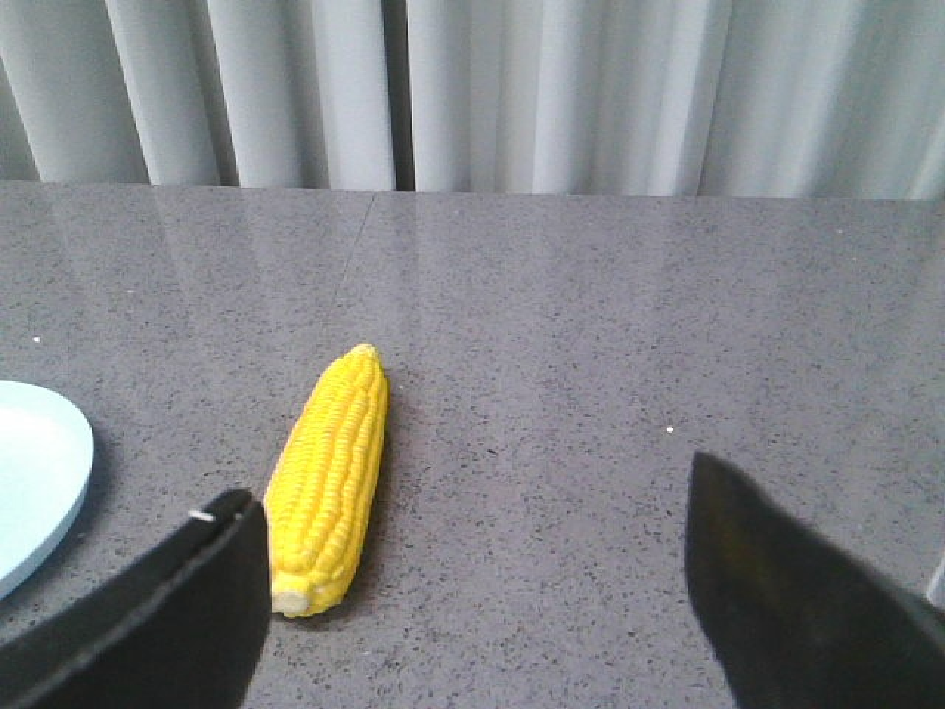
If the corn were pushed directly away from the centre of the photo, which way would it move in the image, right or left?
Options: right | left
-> left
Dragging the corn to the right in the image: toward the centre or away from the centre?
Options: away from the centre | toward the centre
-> toward the centre
